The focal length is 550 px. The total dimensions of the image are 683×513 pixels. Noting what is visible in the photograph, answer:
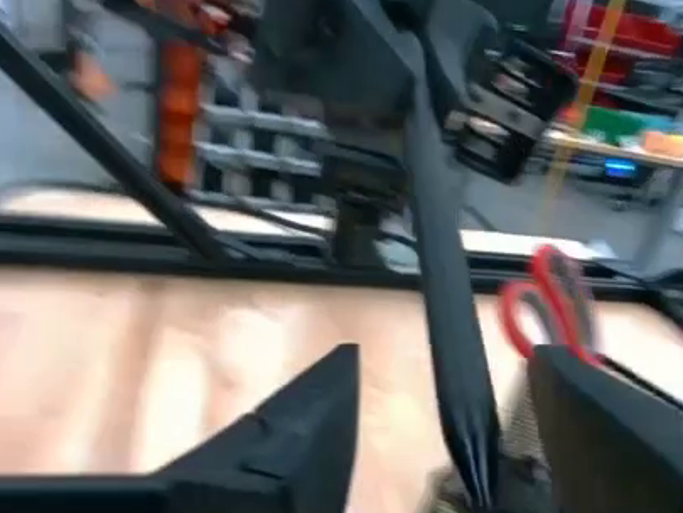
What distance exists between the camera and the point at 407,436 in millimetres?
362

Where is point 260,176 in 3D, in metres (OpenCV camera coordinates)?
(-0.293, -0.295, 2.062)

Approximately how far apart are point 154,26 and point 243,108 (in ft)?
6.017

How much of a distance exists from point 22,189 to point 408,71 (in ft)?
1.877

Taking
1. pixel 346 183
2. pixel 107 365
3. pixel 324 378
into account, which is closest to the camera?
pixel 324 378

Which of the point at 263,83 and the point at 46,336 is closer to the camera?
the point at 263,83

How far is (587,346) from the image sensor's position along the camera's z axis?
0.285 metres

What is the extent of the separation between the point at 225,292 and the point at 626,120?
225.9 cm

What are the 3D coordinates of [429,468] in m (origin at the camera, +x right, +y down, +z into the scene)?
(0.056, 0.134, 0.338)

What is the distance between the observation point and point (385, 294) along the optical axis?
0.540 meters

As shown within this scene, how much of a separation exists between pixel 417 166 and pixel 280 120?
1.929m

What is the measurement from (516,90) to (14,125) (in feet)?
12.077

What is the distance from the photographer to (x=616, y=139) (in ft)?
7.359

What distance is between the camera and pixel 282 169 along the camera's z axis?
206.2 cm

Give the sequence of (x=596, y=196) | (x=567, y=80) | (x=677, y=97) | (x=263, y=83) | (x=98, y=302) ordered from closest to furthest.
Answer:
(x=263, y=83)
(x=567, y=80)
(x=98, y=302)
(x=677, y=97)
(x=596, y=196)

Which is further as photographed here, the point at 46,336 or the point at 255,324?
the point at 255,324

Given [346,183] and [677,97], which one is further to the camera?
[677,97]

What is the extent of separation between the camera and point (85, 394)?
356mm

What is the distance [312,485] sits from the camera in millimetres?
68

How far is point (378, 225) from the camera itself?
539 mm

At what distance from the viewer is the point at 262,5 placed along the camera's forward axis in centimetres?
18.7

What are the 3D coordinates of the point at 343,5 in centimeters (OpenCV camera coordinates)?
(0.1, -7.6, 16.7)

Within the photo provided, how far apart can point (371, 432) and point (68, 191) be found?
1.450 ft
